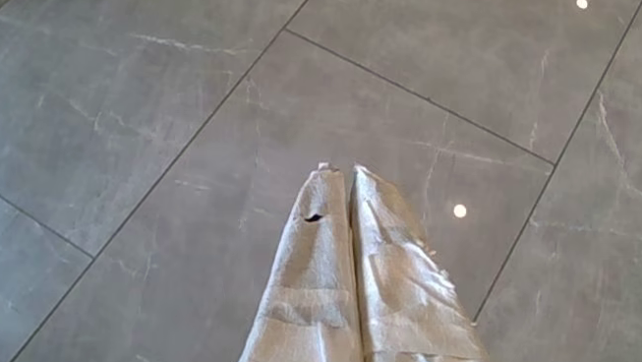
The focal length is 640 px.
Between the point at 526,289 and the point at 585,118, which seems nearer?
the point at 526,289

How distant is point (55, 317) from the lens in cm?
70.9

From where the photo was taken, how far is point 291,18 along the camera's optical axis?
36.90 inches

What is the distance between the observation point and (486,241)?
30.68 inches

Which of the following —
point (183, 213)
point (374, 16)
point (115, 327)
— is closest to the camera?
point (115, 327)

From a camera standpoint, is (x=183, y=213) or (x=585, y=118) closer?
(x=183, y=213)

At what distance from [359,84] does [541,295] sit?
0.361m

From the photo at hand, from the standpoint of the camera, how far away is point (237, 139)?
2.737ft

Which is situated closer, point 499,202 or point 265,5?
point 499,202

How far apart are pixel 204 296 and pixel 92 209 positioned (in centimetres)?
18.4

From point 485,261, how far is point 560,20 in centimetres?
40.5

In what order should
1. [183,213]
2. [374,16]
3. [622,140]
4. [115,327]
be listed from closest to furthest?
[115,327] < [183,213] < [622,140] < [374,16]

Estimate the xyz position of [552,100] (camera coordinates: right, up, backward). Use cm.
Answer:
(30.8, 10.6, -88.5)

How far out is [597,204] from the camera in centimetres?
81.1

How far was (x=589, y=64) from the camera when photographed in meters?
0.917

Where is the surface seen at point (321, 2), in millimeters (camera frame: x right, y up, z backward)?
(-3, 260, -954)

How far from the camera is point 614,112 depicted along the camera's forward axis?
34.64 inches

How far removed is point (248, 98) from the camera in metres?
0.866

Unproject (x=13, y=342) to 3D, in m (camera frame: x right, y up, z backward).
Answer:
(-0.350, -0.183, -0.693)

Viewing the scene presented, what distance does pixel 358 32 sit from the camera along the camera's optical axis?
3.042ft

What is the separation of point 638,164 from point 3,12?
905mm

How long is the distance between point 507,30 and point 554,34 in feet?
0.218

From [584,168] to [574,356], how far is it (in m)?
0.248
